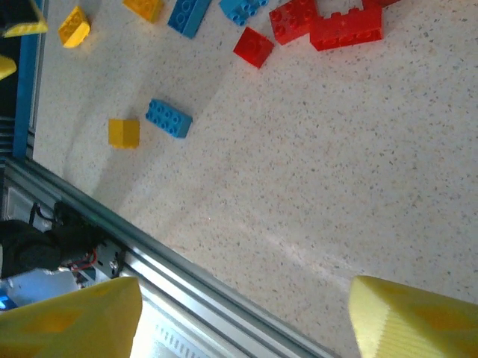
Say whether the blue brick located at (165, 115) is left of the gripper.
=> yes
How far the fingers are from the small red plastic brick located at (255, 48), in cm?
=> 29.2
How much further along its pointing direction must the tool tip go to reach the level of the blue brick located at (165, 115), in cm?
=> 32.1
